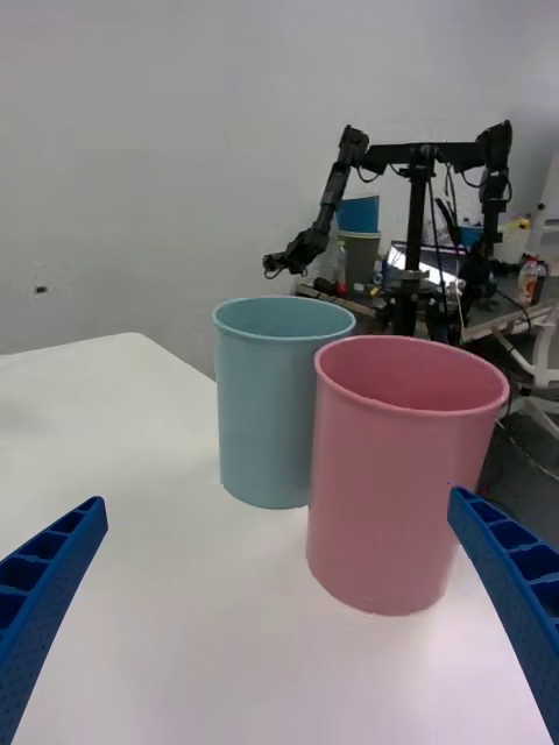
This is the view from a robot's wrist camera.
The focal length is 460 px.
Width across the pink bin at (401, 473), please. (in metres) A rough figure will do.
around 0.14 m
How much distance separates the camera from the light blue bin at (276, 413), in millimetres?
around 494 mm
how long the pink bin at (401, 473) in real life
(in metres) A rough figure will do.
around 0.26 m
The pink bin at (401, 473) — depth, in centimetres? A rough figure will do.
around 35 cm
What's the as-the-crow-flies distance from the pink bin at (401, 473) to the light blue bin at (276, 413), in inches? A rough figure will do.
around 7 in
